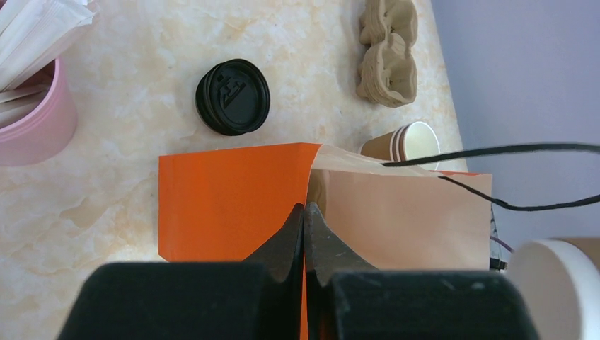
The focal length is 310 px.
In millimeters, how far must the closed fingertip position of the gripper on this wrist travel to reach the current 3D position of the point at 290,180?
27

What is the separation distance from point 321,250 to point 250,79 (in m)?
0.363

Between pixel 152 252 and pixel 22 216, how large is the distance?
0.129 metres

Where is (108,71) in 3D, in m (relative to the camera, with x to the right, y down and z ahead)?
(-0.231, -0.116, 0.355)

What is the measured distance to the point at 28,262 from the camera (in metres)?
0.304

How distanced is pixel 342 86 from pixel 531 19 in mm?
461

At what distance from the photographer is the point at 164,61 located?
0.391 metres

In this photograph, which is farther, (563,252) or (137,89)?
(137,89)

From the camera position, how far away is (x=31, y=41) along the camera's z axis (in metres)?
0.181

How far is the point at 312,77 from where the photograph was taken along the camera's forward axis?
20.53 inches

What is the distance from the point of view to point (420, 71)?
696mm

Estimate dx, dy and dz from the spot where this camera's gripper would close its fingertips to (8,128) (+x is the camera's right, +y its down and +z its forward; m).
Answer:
(-0.187, -0.045, 0.042)

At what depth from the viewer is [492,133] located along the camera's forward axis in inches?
30.16

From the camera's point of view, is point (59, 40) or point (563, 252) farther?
point (59, 40)

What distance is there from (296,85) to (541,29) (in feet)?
1.824

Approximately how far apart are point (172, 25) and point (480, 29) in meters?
0.700

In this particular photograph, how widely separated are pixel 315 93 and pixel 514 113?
1.700 feet

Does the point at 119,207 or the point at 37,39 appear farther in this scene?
the point at 119,207

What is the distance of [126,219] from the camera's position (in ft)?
1.158

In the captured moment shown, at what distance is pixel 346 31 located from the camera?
57.5 cm

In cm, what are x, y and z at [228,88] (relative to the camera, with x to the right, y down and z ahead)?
(-9.7, -10.4, 38.7)

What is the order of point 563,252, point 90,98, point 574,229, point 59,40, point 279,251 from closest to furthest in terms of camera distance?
point 279,251, point 563,252, point 59,40, point 90,98, point 574,229

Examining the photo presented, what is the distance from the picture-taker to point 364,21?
588mm

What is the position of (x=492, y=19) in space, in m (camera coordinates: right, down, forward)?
(0.439, -0.352, 0.706)

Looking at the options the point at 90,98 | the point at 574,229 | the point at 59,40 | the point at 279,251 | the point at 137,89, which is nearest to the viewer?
the point at 279,251

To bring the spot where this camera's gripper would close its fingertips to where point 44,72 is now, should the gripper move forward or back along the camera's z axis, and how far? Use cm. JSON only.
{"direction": "forward", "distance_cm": 9.2}

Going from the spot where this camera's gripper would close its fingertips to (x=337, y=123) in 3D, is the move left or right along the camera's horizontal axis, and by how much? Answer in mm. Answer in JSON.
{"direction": "right", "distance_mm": 57}
